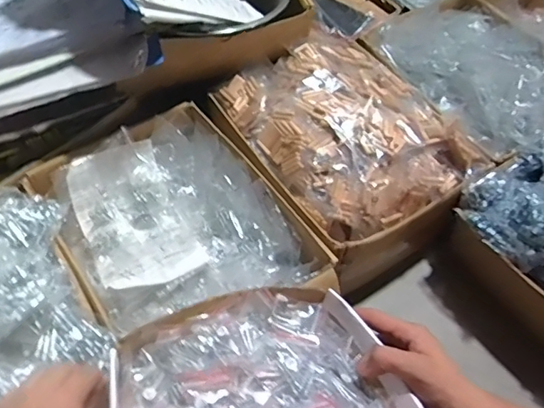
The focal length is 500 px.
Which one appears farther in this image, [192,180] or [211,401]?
[192,180]

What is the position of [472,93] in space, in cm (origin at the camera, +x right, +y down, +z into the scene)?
(29.7, -16.5, 76.6)

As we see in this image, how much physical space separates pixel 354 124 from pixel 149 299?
12.75 inches

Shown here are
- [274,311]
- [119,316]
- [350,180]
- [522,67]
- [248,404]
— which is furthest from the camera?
[522,67]

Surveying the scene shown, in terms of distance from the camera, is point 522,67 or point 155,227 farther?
point 522,67

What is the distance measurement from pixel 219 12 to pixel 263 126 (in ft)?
0.532

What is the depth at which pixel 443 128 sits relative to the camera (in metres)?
0.697

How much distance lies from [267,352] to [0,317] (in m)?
0.243

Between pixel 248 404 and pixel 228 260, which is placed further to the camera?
pixel 228 260

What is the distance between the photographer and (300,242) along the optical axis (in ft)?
2.035

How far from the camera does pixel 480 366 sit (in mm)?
645

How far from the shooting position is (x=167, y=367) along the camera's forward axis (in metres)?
0.451

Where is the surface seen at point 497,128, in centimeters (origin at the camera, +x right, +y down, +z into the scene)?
(32.7, -10.9, 75.0)

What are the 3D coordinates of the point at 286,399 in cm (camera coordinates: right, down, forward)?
(1.3, 16.9, 44.0)

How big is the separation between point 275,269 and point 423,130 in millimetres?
267

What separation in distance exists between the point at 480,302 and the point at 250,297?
0.354m

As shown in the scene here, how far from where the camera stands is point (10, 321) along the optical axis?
0.445m

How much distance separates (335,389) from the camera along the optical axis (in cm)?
45.6

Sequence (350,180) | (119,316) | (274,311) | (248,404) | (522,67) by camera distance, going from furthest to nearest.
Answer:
(522,67) > (350,180) > (119,316) > (274,311) > (248,404)

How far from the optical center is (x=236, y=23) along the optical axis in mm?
688

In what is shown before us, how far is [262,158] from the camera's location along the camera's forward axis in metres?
0.655

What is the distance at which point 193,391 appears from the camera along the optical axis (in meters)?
0.440

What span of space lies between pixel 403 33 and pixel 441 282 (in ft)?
1.271
